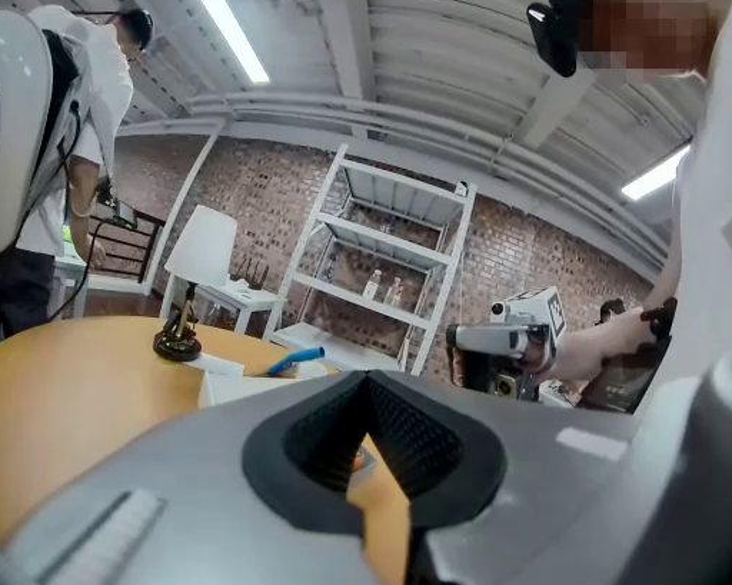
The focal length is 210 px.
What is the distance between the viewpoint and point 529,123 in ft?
3.818

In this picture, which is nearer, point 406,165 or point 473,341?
point 473,341

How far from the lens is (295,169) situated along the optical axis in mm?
1927

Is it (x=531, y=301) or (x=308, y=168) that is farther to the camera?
(x=308, y=168)

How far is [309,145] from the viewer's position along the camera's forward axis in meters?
1.911

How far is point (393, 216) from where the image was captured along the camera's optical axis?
1828mm

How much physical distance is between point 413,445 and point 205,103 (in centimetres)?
352.0

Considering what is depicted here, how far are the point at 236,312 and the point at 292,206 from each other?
1190 mm

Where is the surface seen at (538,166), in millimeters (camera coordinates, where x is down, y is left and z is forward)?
(-1108, -1612, 1486)

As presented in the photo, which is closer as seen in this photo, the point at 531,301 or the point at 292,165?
the point at 531,301

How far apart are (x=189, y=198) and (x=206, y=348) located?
252.2 centimetres

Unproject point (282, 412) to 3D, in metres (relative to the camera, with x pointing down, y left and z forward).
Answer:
(0.044, 0.029, 0.070)

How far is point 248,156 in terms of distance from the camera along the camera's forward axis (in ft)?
6.399

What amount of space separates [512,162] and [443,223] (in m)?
0.859

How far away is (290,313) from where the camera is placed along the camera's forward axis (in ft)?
6.065

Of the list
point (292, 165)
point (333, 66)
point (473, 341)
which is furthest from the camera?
point (292, 165)

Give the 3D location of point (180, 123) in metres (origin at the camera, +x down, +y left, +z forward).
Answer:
(-2.320, 2.646, 1.896)

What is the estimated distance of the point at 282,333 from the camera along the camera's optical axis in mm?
1287

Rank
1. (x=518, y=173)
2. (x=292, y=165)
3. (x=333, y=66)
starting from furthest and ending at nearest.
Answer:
(x=292, y=165)
(x=518, y=173)
(x=333, y=66)

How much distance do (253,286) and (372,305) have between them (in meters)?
0.965

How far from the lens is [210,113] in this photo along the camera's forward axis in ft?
6.181

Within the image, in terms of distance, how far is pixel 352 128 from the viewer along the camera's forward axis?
1.744 m

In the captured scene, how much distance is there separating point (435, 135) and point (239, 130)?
90.06 inches
